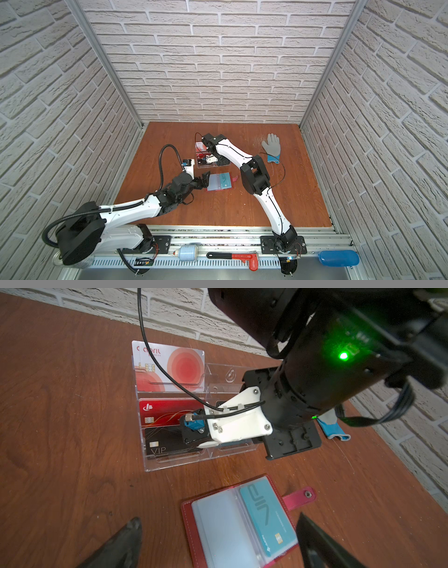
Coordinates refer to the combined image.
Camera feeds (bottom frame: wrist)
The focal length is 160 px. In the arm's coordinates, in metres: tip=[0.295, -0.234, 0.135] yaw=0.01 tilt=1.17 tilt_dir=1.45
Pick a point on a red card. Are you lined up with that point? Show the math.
Red card: pixel (165, 412)
Spot straight below the gripper: (186, 548)
Error right in the picture ≈ -0.056 m
Error up in the picture ≈ 0.134 m
Picture right, in the arm's axes = (cos(yaw), sin(yaw)) = (cos(0.01), sin(0.01)) = (1.000, 0.010)
Picture up, in the arm's axes = (-sin(yaw), cos(yaw)) = (-0.010, 1.000)
Move = error right * picture right + error up * picture up = -0.056 * (1.000, 0.010) + 0.134 * (-0.010, 1.000) = (-0.057, 0.133) m
New position = tip + move = (0.295, -0.234) + (-0.057, 0.133) = (0.238, -0.101) m
Distance to move = sqrt((-0.057)^2 + 0.133^2) = 0.145 m
Lined up (within 0.02 m)? 0.145 >= 0.02, so no
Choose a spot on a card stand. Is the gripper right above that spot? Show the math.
Card stand: pixel (169, 462)
Spot straight below the gripper: (186, 548)
Error right in the picture ≈ -0.039 m
Error up in the picture ≈ 0.097 m
Picture right, in the arm's axes = (cos(yaw), sin(yaw)) = (cos(0.01), sin(0.01)) = (1.000, 0.010)
Picture up, in the arm's axes = (-sin(yaw), cos(yaw)) = (-0.010, 1.000)
Move = error right * picture right + error up * picture up = -0.039 * (1.000, 0.010) + 0.097 * (-0.010, 1.000) = (-0.040, 0.097) m
New position = tip + move = (0.295, -0.234) + (-0.040, 0.097) = (0.255, -0.137) m
Distance to move = sqrt((-0.040)^2 + 0.097^2) = 0.105 m
Lined up (within 0.02 m)? 0.105 >= 0.02, so no
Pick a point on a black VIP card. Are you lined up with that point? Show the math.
Black VIP card: pixel (162, 446)
Spot straight below the gripper: (186, 548)
Error right in the picture ≈ -0.052 m
Error up in the picture ≈ 0.110 m
Picture right, in the arm's axes = (cos(yaw), sin(yaw)) = (cos(0.01), sin(0.01)) = (1.000, 0.010)
Picture up, in the arm's axes = (-sin(yaw), cos(yaw)) = (-0.010, 1.000)
Move = error right * picture right + error up * picture up = -0.052 * (1.000, 0.010) + 0.110 * (-0.010, 1.000) = (-0.053, 0.109) m
New position = tip + move = (0.295, -0.234) + (-0.053, 0.109) = (0.242, -0.125) m
Distance to move = sqrt((-0.053)^2 + 0.109^2) = 0.121 m
Lined up (within 0.02 m)? 0.121 >= 0.02, so no
